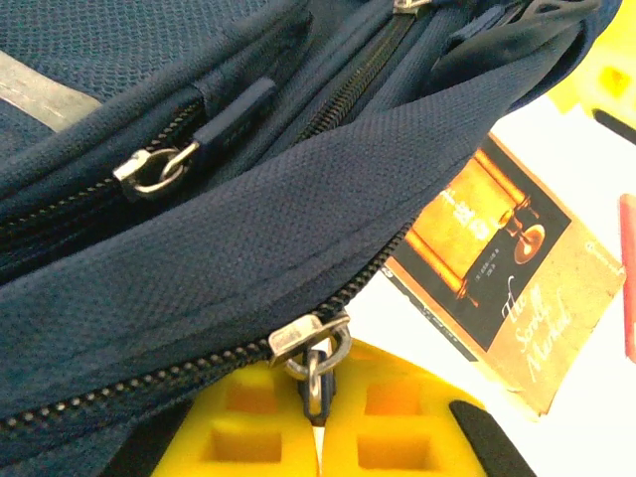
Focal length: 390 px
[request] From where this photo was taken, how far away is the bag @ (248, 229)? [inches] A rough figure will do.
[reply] Looks like 3 in.
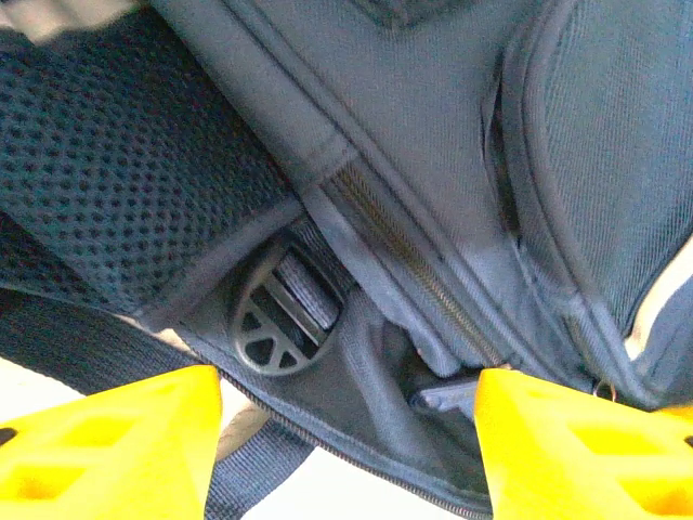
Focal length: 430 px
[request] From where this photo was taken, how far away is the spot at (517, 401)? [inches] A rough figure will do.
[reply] Looks like 3 in.
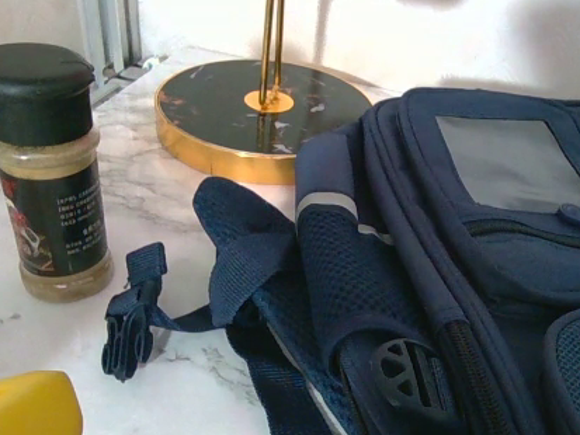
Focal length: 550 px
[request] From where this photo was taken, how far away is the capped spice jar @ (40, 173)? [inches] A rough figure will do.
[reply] Looks like 9 in.
